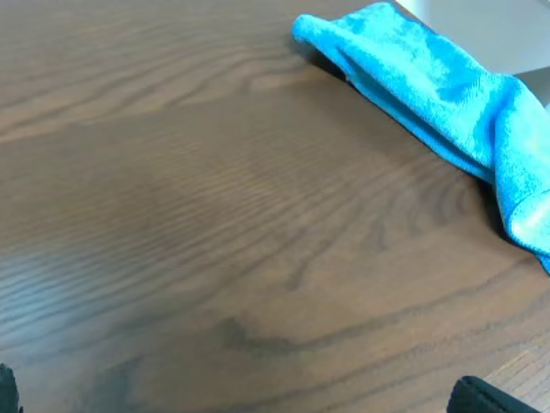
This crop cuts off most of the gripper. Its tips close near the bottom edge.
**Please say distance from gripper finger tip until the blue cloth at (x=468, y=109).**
Close to 0.369 metres.

